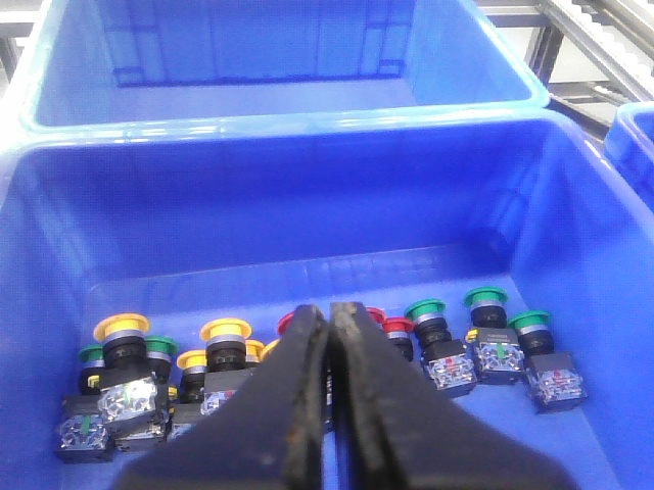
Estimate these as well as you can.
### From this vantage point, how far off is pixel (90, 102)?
About 51.6 cm.

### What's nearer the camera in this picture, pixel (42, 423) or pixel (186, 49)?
Pixel (42, 423).

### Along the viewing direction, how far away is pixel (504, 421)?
About 39.4 cm.

